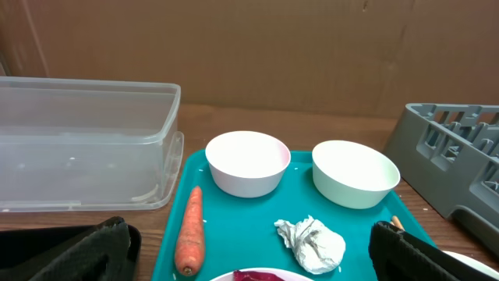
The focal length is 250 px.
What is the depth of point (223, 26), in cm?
53.0
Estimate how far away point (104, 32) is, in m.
0.54
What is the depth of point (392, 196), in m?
0.36
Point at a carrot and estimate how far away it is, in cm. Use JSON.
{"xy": [189, 229], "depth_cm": 26.0}
